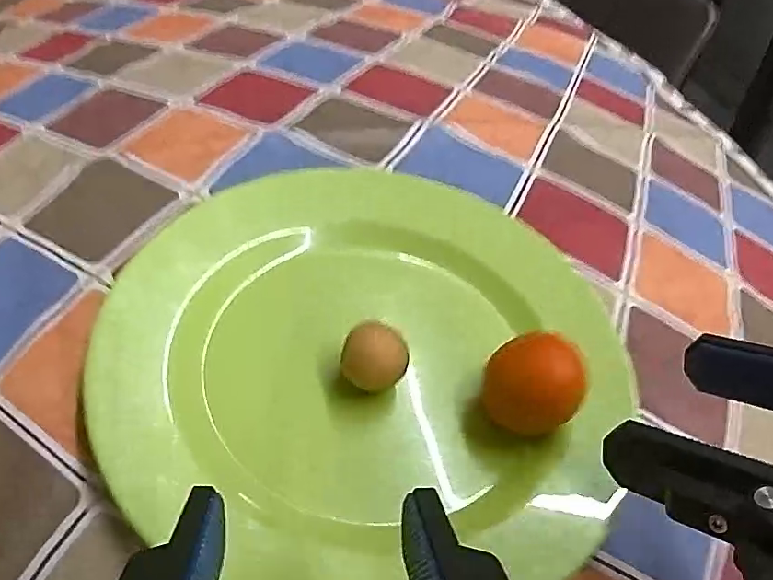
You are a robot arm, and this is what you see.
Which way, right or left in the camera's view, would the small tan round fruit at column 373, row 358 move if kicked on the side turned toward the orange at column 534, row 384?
left
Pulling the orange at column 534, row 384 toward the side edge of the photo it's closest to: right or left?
right
